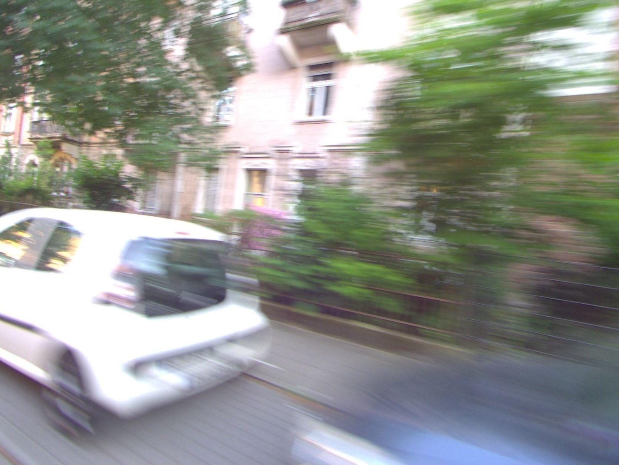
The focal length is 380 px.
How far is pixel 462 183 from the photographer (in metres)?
5.08

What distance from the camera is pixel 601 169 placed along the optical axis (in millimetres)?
4876

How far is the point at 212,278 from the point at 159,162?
4.83 metres

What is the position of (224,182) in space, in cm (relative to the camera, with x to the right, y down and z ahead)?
(-327, -185, 1470)

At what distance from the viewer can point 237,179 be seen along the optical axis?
14.4 meters

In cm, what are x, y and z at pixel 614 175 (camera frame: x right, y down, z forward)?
(361, -65, 460)

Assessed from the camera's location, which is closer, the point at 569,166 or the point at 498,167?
the point at 498,167

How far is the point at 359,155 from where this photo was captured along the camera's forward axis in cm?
577

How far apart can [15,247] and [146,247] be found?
171cm

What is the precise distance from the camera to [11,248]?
11.6 ft

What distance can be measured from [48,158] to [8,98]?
1427cm

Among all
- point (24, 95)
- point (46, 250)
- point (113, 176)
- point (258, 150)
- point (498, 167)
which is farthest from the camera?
point (113, 176)

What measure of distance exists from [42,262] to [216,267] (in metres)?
1.38

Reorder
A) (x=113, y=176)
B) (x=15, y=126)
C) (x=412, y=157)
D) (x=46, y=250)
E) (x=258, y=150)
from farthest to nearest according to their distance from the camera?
(x=15, y=126) > (x=113, y=176) > (x=258, y=150) > (x=412, y=157) > (x=46, y=250)

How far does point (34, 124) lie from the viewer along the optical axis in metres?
20.8

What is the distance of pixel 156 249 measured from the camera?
10.5ft

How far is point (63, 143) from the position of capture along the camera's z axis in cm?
1953

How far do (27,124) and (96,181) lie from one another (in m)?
13.7

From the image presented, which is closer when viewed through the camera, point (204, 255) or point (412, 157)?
point (204, 255)

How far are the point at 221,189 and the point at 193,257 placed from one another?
479 inches

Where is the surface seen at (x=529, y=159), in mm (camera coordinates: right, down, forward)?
(2452, -783, 4339)

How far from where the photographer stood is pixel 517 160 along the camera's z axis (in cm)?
459

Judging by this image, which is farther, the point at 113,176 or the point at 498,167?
the point at 113,176
